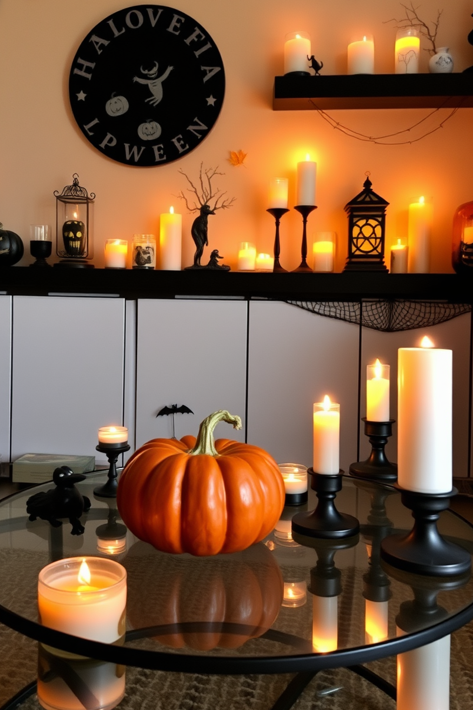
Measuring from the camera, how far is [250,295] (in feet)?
8.15

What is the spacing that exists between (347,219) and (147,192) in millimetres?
892

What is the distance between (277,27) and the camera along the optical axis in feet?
8.69

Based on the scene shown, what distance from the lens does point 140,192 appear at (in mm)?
2728

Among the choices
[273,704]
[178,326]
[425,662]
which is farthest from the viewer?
[178,326]

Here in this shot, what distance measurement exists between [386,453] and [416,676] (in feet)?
5.44

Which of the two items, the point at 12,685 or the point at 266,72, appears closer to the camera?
the point at 12,685

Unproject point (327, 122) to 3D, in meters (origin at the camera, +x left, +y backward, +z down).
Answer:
(-0.40, -2.67, -1.01)

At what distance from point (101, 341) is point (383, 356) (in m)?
1.09

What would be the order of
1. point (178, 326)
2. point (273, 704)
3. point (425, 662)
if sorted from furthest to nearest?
point (178, 326) > point (273, 704) > point (425, 662)

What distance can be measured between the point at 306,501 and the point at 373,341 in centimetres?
141

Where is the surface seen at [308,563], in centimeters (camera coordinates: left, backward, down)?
(-9, -78, 26)

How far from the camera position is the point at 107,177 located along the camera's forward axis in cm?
273

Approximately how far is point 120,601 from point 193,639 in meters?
0.09

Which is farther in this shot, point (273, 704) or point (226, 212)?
point (226, 212)

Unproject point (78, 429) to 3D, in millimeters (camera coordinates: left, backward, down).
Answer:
(616, -2411, 289)

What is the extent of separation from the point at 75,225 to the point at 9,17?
3.36 feet

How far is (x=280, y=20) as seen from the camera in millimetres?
2647

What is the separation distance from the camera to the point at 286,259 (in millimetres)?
2716

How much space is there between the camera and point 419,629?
605 mm

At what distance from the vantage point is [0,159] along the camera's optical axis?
2.76 meters

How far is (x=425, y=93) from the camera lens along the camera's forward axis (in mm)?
2439

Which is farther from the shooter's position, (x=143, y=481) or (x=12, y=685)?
(x=12, y=685)
